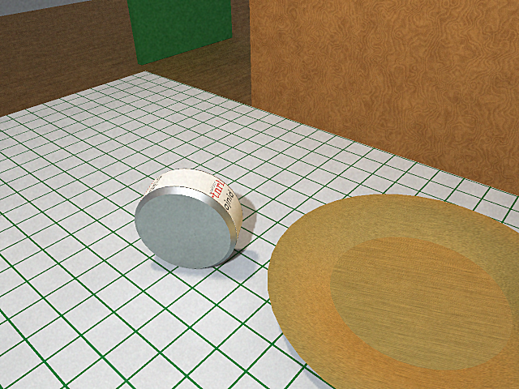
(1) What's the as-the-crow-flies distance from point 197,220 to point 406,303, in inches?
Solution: 7
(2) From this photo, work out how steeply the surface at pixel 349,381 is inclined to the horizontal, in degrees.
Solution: 14
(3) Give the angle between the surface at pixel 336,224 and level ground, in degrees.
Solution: 14
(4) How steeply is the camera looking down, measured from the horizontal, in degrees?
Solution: 35
